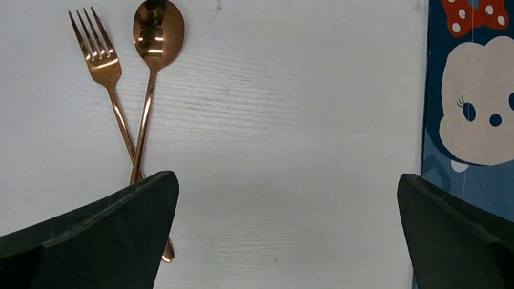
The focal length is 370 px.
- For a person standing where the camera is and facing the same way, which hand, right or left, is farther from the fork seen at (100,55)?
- Right.
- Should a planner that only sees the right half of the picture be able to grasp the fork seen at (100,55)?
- No.
